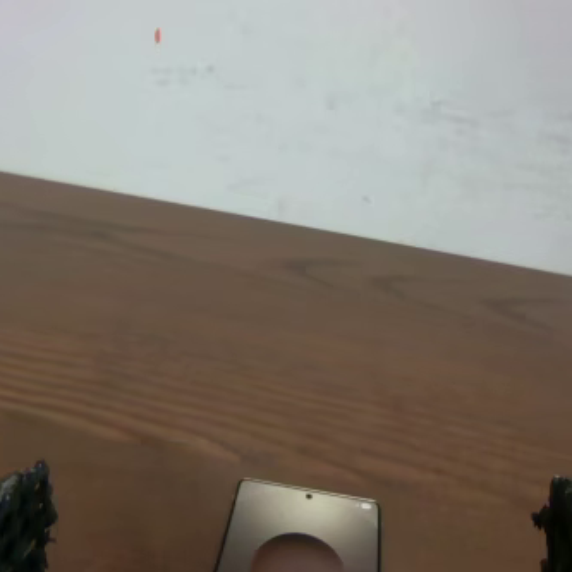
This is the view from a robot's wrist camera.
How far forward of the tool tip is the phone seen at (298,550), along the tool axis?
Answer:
126 millimetres.
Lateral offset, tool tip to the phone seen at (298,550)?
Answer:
6 millimetres to the left.
